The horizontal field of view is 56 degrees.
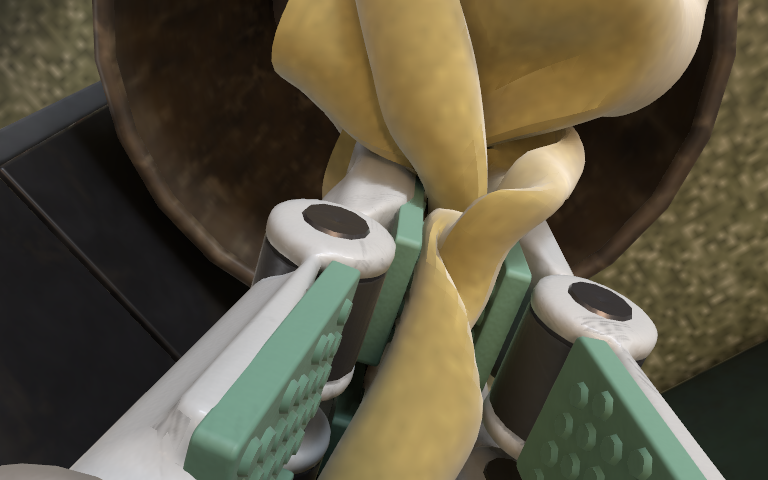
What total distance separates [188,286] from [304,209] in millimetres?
444

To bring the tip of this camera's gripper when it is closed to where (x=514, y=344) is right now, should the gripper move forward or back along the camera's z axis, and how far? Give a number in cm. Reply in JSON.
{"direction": "back", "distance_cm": 3.6}

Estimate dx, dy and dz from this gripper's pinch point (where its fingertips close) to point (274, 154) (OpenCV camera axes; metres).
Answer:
(-0.108, -0.094, 0.559)

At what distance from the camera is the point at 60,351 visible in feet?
1.228

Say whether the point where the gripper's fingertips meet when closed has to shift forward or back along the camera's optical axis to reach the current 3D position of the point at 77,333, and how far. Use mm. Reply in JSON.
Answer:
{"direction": "forward", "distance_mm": 263}

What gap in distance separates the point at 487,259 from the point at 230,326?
0.035 m

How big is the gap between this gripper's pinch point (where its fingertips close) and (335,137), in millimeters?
710

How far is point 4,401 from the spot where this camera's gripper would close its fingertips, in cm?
27.4

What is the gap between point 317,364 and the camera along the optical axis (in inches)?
2.69

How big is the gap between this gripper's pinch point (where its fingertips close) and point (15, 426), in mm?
271

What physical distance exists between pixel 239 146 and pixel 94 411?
315 mm

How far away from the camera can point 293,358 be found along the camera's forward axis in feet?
0.201

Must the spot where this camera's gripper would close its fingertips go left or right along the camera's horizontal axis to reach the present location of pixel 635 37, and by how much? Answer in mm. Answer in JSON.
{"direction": "right", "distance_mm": 30}

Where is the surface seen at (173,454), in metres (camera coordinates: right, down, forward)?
(-0.015, 0.015, 0.051)

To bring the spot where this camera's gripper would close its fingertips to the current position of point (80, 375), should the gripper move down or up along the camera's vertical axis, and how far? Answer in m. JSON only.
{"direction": "down", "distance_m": 0.058}

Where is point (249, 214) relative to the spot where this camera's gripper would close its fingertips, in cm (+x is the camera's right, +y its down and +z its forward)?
(-11.2, -3.3, 45.0)

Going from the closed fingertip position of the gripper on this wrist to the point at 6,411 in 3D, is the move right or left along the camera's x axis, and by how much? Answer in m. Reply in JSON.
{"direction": "left", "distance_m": 0.175}

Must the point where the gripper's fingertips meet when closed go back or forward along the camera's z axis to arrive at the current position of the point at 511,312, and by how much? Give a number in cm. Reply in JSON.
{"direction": "back", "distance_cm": 3.3}

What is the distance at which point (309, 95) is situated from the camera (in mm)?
116

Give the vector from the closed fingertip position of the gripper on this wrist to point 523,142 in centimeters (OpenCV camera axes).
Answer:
(1.8, -2.8, -1.4)
